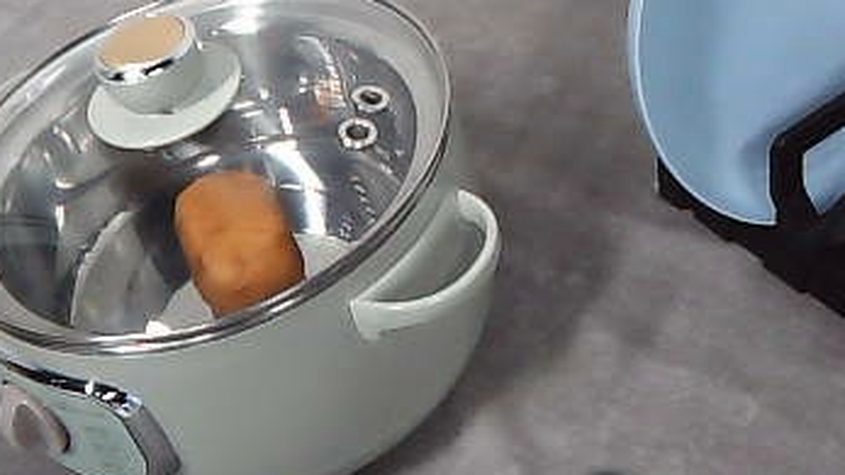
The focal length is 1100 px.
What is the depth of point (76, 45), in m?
0.55
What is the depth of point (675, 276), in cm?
55.0
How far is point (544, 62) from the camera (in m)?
0.69
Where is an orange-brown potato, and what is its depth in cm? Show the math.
Pixel: (234, 232)
Edge pixels: (186, 257), (286, 217)
Apparent span = √((286 − 186)² + (257 − 217)²) = 108 px
True span ≈ 5.0 cm
Depth = focal length × true span / apparent span = 1100 × 5.0 / 108 = 50.9 cm
